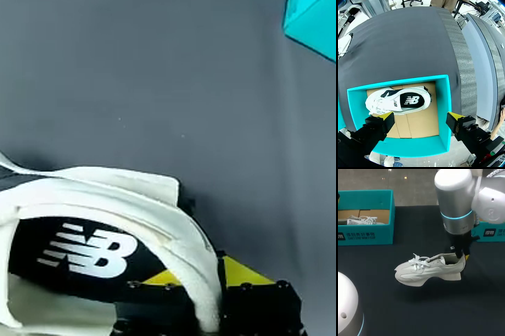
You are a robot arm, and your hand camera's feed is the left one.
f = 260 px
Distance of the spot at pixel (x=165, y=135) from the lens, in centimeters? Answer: 26.2 cm
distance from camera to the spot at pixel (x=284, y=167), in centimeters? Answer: 27.2 cm
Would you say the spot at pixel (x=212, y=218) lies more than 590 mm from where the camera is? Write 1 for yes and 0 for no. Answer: 0
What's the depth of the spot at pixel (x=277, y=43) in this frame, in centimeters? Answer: 26.9 cm
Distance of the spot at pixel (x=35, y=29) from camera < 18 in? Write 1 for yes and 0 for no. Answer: 1
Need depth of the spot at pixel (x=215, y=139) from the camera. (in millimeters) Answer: 266 mm
